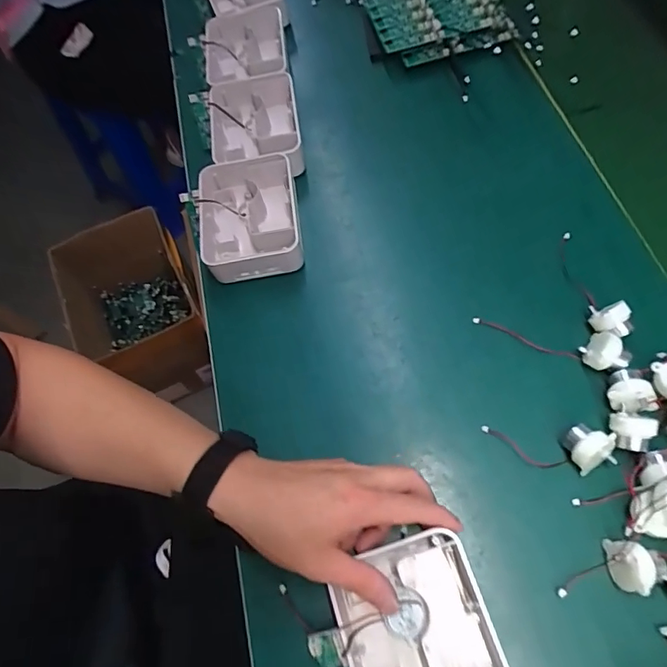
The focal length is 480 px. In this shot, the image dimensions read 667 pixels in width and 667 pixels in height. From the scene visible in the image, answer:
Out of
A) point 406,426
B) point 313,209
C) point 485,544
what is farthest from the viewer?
point 313,209

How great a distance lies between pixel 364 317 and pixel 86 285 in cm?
94.6

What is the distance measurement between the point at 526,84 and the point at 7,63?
3.613ft

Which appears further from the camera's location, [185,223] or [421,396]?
[185,223]

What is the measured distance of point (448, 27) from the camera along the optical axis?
0.572 m

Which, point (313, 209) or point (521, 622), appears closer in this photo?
point (521, 622)

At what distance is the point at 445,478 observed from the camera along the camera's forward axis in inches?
15.94

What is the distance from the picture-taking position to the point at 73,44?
0.941 meters

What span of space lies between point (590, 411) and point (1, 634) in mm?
528

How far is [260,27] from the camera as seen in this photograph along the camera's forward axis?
0.609m

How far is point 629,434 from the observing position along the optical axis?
372mm

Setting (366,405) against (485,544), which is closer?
(485,544)

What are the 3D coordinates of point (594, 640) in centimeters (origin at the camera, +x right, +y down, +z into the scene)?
(18.6, 21.9, 34.3)

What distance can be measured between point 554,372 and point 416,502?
0.580 feet

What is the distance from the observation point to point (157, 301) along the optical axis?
3.998ft

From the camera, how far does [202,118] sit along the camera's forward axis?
0.564m

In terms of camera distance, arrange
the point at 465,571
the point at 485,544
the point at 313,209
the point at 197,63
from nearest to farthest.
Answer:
the point at 465,571 → the point at 485,544 → the point at 313,209 → the point at 197,63

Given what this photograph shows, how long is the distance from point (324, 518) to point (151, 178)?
3.916 feet

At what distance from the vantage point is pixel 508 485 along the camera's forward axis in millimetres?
392

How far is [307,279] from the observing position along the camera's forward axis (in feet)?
1.660

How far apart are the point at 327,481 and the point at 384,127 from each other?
41.6 centimetres

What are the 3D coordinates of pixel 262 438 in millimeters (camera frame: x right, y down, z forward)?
(-66, 98, 447)

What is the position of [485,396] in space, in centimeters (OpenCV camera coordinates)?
(13.3, 5.5, 42.1)
